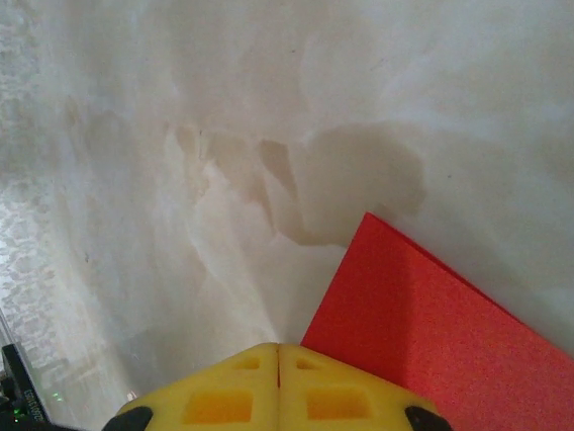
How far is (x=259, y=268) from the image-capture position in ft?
0.32

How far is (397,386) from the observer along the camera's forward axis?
0.07m

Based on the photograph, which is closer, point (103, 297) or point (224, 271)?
point (224, 271)

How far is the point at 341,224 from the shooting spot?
0.256 feet

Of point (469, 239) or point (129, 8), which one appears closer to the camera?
point (469, 239)

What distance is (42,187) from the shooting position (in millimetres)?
227

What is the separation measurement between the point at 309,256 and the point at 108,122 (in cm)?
10.6

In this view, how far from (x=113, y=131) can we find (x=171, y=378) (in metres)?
0.09

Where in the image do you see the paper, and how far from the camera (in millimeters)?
[457,352], 64 millimeters

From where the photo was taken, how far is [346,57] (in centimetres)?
7.1

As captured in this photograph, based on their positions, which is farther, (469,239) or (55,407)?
(55,407)

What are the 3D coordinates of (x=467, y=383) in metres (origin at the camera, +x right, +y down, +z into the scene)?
(0.029, 0.027, 0.064)

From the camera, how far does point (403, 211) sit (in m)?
0.07

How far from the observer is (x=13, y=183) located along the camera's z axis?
0.28 m

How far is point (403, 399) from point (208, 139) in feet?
0.25

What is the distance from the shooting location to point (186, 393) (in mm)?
68

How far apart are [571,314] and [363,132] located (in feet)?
0.14

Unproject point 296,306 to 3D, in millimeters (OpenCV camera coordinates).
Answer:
(2, 21, 91)
